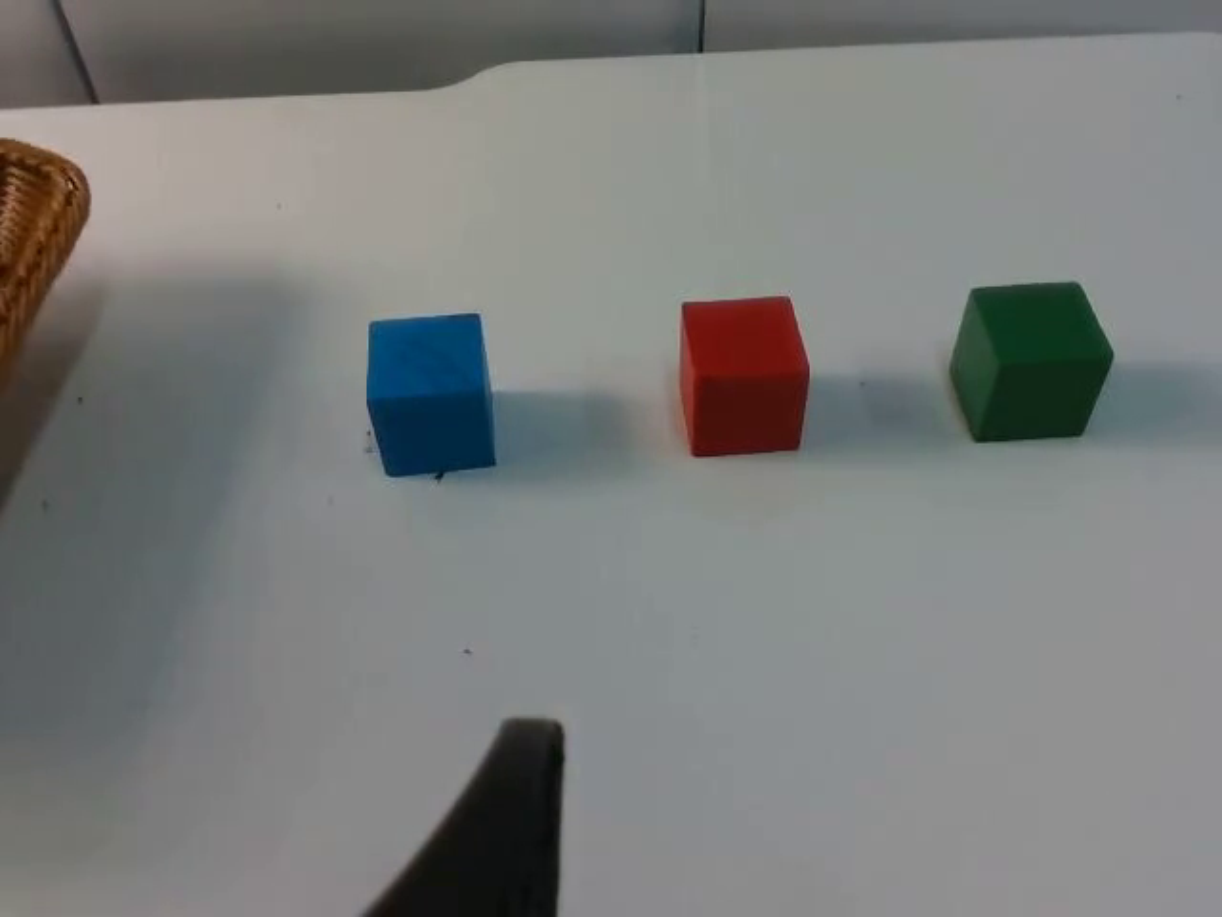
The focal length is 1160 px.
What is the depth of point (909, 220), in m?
0.62
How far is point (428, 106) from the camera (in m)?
0.70
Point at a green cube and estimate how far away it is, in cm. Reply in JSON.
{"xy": [1032, 358], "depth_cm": 47.3}
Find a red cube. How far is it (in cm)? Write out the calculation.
Position in the image: (741, 375)
Edges: (739, 298), (749, 453)
Size in pixels = √((749 − 739)² + (453 − 298)²) = 155 px
True size ≈ 6.7 cm
Distance from the camera = focal length × true size ÷ size in pixels = 1160 × 6.7 ÷ 155 = 50.1 cm
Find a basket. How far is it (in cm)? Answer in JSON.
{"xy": [39, 232], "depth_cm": 50.6}
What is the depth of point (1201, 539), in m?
0.47
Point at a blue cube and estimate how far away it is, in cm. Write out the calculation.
Position in the image: (430, 390)
Edges: (423, 318), (435, 474)
Size in pixels = √((435 − 423)² + (474 − 318)²) = 156 px
True size ≈ 6.7 cm
Distance from the camera = focal length × true size ÷ size in pixels = 1160 × 6.7 ÷ 156 = 49.8 cm
